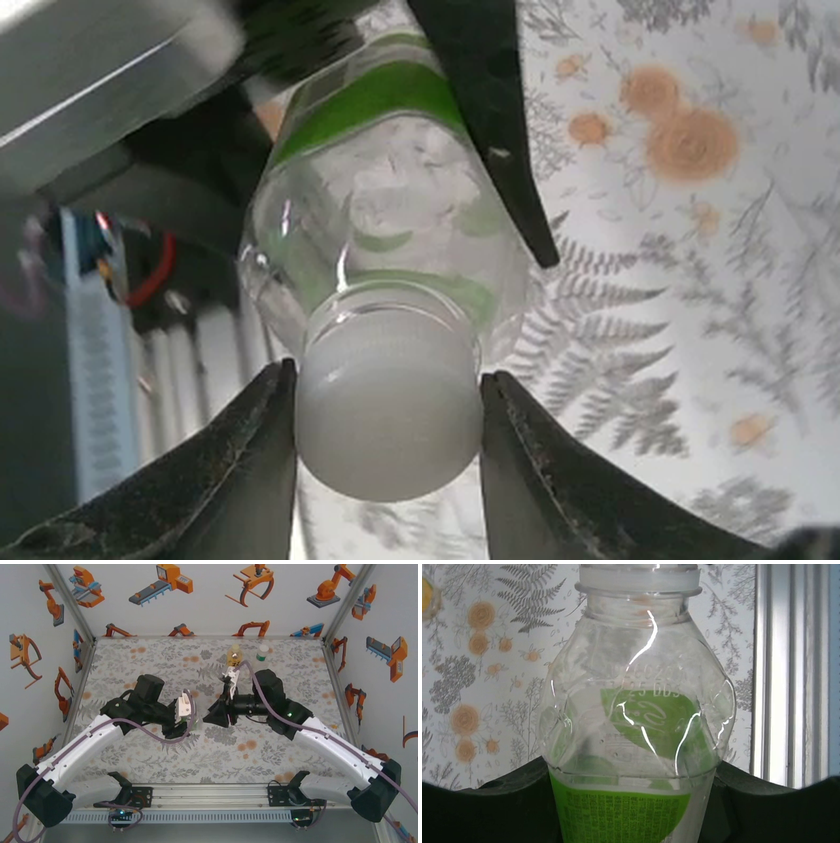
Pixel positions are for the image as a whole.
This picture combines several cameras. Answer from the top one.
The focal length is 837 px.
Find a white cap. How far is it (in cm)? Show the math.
Location: (391, 404)
Edges: (388, 287), (388, 501)
Size in pixels = 501 - 287 = 214 px
Physical size: about 3.6 cm
Depth = focal length * physical size / size in pixels = 837 * 3.6 / 214 = 14.1 cm
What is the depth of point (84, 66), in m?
0.102
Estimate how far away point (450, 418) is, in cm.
13.5
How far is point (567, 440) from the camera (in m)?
0.106
